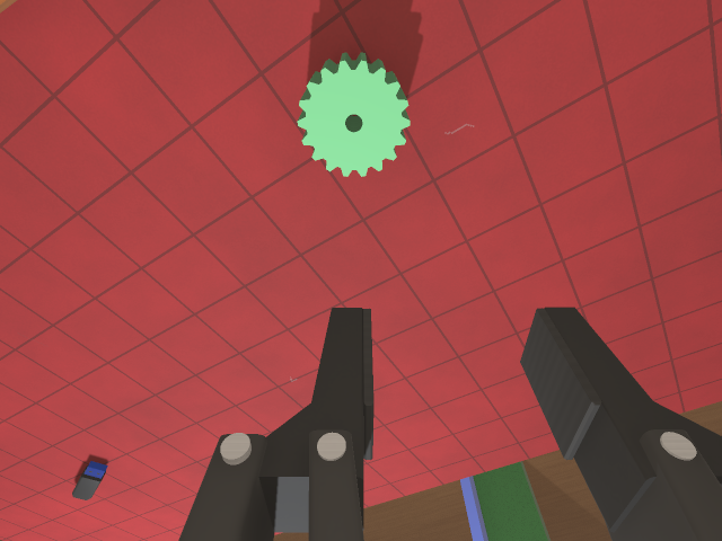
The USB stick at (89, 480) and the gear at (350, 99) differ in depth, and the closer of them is the gear.
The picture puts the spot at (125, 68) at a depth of 14 cm.
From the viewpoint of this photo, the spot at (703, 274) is 19 cm away.
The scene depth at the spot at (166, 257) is 18 cm.
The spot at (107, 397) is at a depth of 24 cm.
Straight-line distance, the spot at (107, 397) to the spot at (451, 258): 23 cm.
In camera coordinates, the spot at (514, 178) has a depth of 16 cm.
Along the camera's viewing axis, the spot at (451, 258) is 19 cm out.
